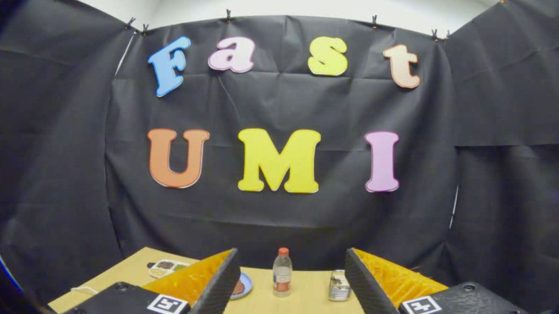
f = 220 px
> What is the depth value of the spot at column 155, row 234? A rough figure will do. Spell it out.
thirty-six inches
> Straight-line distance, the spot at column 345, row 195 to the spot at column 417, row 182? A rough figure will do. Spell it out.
fifteen inches
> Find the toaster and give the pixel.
toaster not found
